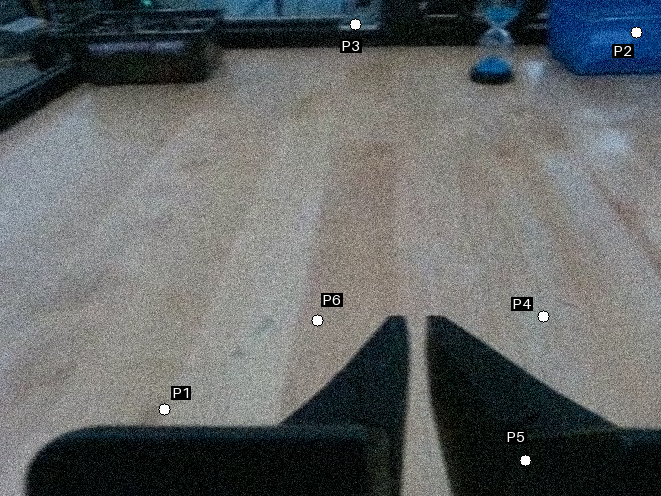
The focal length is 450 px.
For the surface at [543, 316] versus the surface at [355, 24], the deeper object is the surface at [355, 24].
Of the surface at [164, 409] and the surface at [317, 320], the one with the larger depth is the surface at [317, 320].
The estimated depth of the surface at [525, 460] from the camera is 5.1 cm.
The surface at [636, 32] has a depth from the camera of 41.9 cm.
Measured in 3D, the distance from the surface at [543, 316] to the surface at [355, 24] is 50.8 cm.
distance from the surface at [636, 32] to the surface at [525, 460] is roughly 52.4 cm
